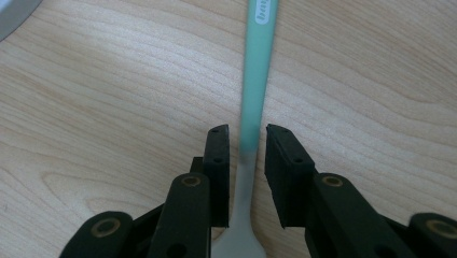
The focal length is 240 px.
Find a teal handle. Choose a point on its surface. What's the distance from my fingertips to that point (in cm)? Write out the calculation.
Where the fingertips would meet: at (246, 142), depth ≈ 11.2 cm
Teal handle: at (254, 62), depth ≈ 12.0 cm
Forward = object depth - fingertip depth = 12.0 - 11.2 = 0.8 cm
Right of the fingertips ≈ 0.5 cm
Down from the fingertips ≈ -4.0 cm
Distance = √(forward² + right² + down²) = √(0.8² + 0.5² + (-4.0)²) = 4.1 cm
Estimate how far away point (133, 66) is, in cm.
12.6
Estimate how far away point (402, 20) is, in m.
0.123
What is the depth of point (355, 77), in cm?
12.3
